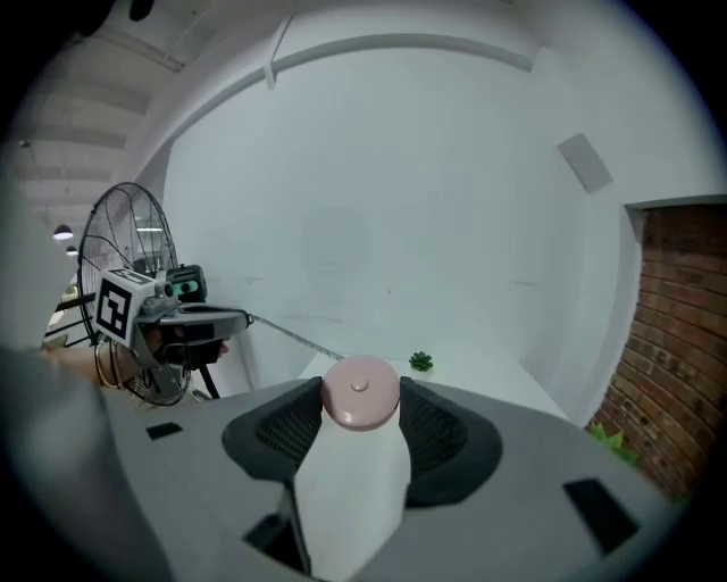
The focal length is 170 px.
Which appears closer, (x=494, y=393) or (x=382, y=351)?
(x=494, y=393)

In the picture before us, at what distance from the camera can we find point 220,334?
0.16 metres

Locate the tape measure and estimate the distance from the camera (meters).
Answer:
[360, 393], 0.106 meters

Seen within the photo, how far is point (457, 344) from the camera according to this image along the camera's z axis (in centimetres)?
54.3

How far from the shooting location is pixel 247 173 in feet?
1.79

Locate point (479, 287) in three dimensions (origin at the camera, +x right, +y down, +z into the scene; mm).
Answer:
(372, -27, 491)

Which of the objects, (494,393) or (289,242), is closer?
(494,393)

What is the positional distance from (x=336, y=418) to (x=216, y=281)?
93.5 centimetres

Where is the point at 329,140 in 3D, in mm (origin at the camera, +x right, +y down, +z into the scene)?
(-119, -537, 469)

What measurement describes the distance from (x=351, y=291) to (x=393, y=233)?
23.2cm

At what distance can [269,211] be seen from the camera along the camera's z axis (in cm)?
56.5

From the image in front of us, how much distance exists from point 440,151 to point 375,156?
0.680 feet

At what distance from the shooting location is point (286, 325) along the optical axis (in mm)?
651

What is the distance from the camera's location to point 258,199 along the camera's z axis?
562 millimetres

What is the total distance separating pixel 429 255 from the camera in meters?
0.50

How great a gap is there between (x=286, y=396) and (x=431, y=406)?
74 mm

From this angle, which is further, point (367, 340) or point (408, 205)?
point (367, 340)

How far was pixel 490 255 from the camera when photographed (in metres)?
0.46
